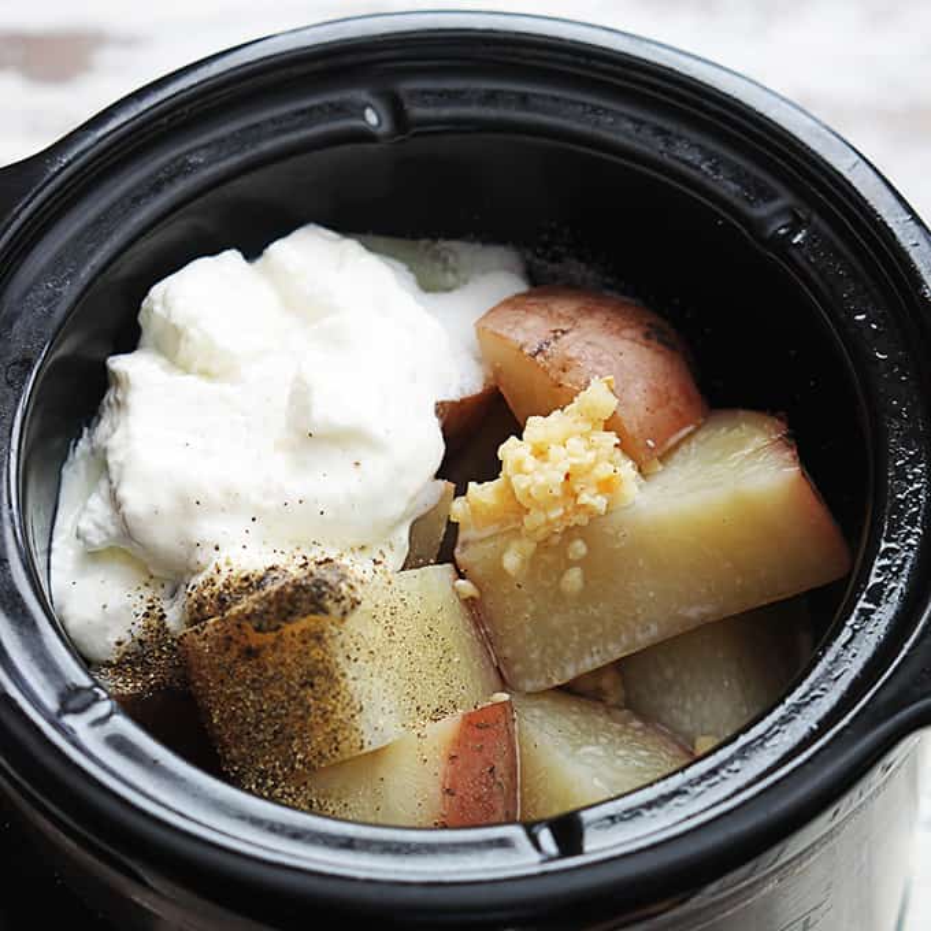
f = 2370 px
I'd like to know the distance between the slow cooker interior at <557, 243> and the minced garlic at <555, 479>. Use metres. 0.075 m.
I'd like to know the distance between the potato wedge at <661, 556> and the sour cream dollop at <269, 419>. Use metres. 0.065 m.
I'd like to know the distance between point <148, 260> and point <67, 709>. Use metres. 0.094 m.
